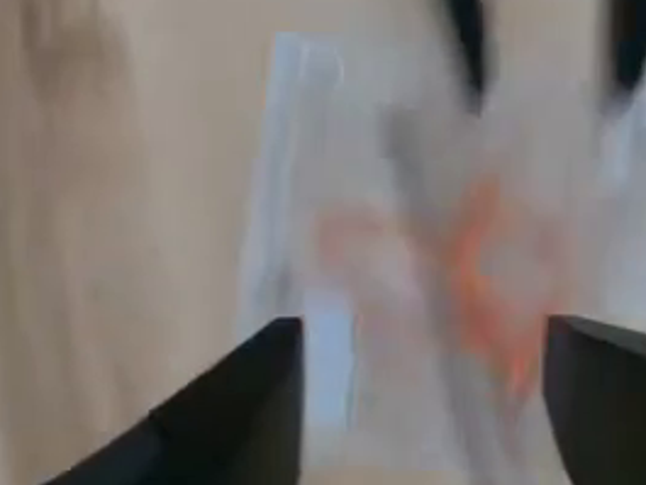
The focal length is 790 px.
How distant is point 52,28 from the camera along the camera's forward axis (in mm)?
328

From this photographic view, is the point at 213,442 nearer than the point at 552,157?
Yes

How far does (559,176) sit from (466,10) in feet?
0.56

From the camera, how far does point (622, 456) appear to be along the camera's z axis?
3.24 inches

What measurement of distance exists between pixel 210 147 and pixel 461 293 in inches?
4.44

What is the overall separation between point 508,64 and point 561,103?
0.03 metres

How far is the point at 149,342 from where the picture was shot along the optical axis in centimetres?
30.8

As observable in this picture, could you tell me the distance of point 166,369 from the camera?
0.31m

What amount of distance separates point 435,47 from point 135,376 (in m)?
0.17

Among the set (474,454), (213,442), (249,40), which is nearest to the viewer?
(213,442)

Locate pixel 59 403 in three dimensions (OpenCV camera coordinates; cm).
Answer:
(-10.1, 6.2, 31.0)

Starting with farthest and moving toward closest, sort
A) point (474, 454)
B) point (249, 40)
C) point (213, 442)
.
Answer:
point (249, 40) → point (474, 454) → point (213, 442)

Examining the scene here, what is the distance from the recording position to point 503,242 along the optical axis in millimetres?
293

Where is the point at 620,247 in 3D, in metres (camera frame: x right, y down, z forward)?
(0.110, 0.002, 0.287)

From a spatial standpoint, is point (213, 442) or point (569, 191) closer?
point (213, 442)

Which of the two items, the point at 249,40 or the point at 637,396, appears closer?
the point at 637,396

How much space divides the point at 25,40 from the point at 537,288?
23.0 cm

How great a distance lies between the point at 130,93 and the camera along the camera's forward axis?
12.59 inches

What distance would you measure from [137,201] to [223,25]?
0.08 m

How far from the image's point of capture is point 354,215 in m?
0.30

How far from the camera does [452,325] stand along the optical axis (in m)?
0.29

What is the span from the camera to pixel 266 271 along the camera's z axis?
11.98 inches

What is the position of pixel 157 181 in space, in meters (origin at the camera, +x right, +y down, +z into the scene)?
(-0.065, -0.024, 0.314)
